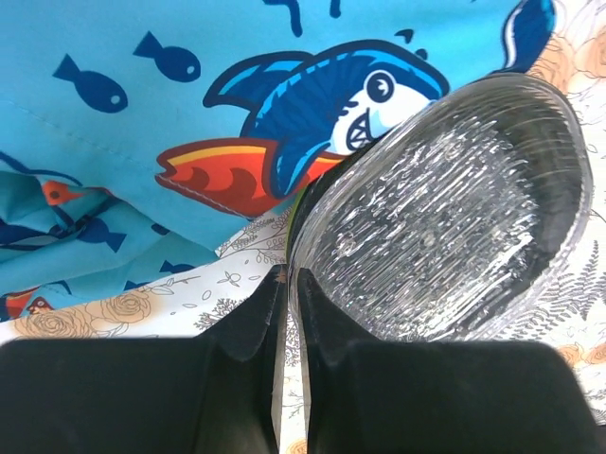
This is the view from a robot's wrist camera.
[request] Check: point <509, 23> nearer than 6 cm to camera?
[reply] Nope.
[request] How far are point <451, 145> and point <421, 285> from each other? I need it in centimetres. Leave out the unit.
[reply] 7.4
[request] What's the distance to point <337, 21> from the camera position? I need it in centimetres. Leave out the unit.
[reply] 9.2
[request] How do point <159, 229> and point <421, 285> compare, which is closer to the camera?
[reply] point <159, 229>
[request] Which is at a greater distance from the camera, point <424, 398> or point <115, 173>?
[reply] point <115, 173>
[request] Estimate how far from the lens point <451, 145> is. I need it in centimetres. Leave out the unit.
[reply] 16.3
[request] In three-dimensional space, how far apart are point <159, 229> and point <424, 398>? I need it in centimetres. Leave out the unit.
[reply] 10.7
